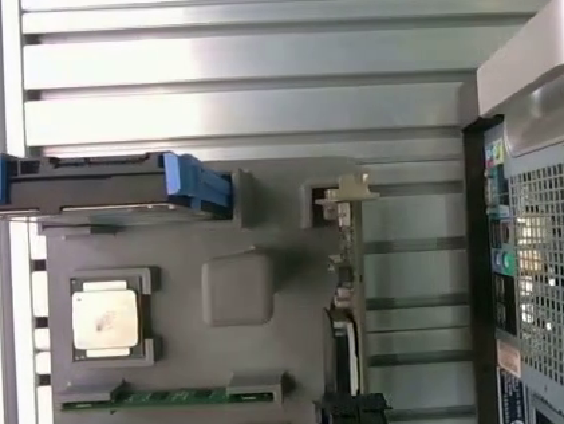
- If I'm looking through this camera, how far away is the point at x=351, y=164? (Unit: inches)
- 14.4 inches
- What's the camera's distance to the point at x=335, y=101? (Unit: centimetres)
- 37.2 centimetres
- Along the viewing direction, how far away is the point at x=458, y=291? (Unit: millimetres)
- 361 millimetres
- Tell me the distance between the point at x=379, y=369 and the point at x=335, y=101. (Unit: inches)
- 7.5 inches
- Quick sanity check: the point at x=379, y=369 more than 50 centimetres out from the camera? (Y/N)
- N
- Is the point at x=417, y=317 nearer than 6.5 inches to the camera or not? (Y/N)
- N
